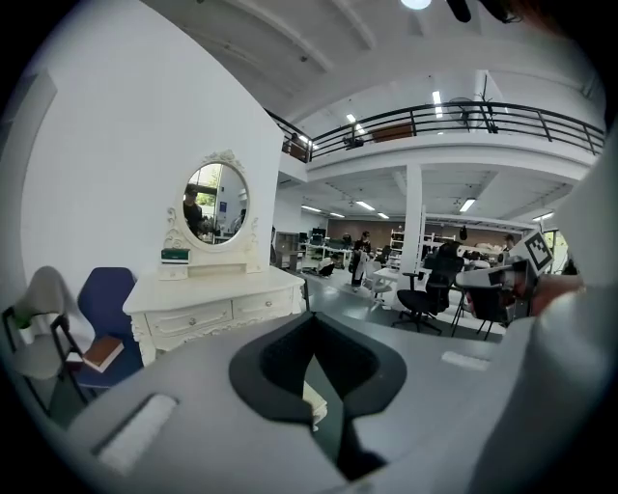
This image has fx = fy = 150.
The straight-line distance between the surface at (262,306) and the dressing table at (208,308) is 0.29 metres.
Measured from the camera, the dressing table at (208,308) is 0.54 metres away.
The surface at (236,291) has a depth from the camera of 0.66 metres.
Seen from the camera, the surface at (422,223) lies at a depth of 1.83 metres.
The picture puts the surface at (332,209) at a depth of 4.84 metres.
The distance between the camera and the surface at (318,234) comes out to 4.80 metres.
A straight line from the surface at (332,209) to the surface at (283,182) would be 1.86 metres long.
